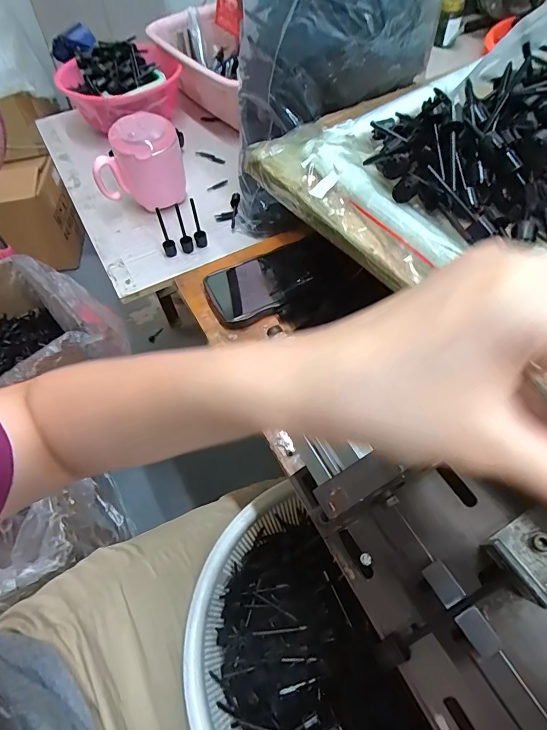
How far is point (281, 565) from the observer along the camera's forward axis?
1.621 ft

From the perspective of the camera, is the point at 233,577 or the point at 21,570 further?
the point at 21,570

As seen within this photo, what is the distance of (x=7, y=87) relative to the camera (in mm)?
1208

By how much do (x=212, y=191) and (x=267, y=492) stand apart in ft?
1.365

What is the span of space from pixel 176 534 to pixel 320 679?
0.227 m

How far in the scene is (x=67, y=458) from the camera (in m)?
0.229

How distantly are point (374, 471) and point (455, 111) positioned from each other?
9.86 inches

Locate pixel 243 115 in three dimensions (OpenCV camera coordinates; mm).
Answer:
(-33, -278, 450)

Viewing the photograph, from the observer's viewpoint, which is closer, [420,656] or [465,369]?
[465,369]

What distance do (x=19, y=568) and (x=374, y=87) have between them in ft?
2.341

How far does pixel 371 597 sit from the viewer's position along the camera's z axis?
26.9 cm

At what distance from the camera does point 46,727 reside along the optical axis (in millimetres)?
273

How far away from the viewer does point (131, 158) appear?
1.511 ft

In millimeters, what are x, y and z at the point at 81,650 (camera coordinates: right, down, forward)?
(-176, 261, 369)

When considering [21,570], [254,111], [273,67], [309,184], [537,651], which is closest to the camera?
[537,651]

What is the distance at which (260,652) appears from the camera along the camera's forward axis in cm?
42.4

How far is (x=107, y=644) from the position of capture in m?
0.372

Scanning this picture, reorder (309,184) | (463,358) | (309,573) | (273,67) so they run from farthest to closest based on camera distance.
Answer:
(309,573) > (273,67) > (309,184) > (463,358)

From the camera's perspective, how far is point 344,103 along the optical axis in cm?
39.5

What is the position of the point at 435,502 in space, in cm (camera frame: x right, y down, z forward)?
(11.2, 9.5, 27.7)

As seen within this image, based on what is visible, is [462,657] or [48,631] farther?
[48,631]

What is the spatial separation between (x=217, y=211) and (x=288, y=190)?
0.733 feet

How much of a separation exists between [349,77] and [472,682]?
47.4 cm
